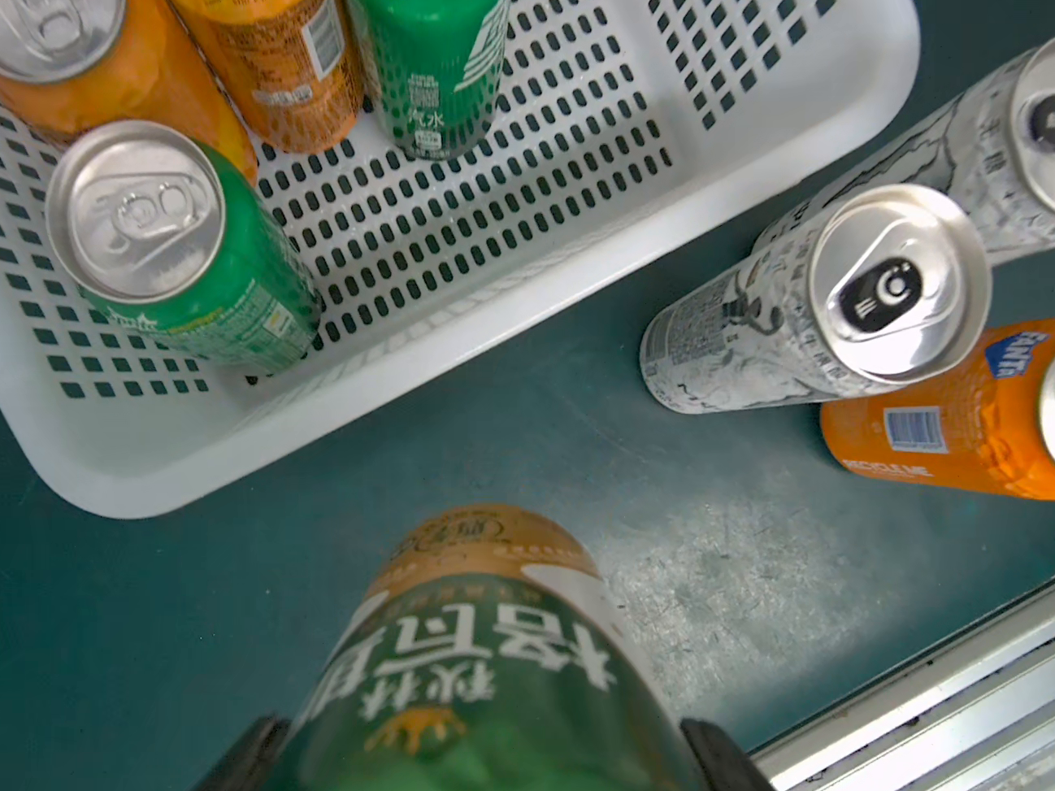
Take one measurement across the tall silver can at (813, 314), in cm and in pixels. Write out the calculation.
Physical span ~ 5.1 cm
Endpoints: (777, 239), (854, 396)
Span in pixels = sqrt((854 - 777)**2 + (396 - 239)**2) = 175 px
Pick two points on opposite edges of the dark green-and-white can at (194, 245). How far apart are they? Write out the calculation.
Physical span ~ 5.8 cm
Endpoints: (106, 312), (256, 199)
Span in pixels = sqrt((256 - 106)**2 + (312 - 199)**2) = 188 px
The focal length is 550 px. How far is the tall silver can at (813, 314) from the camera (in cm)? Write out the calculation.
Depth = focal length * physical span / span in pixels = 550 * 5.1 / 175 = 16.0 cm
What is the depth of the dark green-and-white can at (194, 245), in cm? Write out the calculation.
Depth = focal length * physical span / span in pixels = 550 * 5.8 / 188 = 17.0 cm
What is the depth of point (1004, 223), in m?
0.170
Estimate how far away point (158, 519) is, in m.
0.288
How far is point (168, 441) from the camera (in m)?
0.220
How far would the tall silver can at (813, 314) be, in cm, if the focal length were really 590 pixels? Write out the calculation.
Depth = focal length * physical span / span in pixels = 590 * 5.1 / 175 = 17.2 cm
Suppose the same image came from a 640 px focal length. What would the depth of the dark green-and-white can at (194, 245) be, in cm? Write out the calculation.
Depth = focal length * physical span / span in pixels = 640 * 5.8 / 188 = 19.7 cm
